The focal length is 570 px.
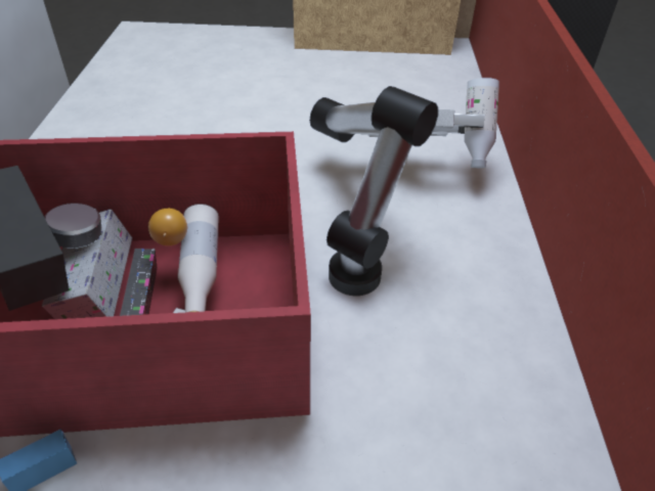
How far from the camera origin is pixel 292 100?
4.830 ft

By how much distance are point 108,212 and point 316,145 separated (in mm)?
517

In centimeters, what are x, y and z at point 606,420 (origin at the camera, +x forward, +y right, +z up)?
(78.7, 38.6, -24.3)

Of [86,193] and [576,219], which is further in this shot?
[86,193]

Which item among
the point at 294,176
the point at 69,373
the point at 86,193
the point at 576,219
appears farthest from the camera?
the point at 86,193

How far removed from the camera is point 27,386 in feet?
2.31

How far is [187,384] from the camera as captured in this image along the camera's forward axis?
2.398 feet

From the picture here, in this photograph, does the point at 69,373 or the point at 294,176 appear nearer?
the point at 69,373

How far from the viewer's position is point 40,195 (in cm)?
97.6

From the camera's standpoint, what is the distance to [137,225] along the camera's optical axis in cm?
104.0

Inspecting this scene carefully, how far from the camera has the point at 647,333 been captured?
0.69 metres

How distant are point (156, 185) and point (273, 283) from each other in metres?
0.27

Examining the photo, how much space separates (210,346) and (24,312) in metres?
0.43

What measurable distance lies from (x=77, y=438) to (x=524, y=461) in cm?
60.7

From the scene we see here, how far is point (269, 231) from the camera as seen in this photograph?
107.9 cm

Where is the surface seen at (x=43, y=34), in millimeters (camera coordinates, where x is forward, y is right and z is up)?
(1814, -906, 674)

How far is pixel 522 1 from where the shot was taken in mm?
1252

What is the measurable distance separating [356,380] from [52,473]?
0.42 m

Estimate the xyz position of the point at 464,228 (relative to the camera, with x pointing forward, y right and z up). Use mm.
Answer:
(1115, 268, 33)

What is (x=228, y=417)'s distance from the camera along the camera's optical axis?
0.79 meters

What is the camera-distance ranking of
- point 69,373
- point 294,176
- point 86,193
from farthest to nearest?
point 86,193 → point 294,176 → point 69,373

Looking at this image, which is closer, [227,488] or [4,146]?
[227,488]

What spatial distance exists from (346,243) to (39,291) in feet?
1.52
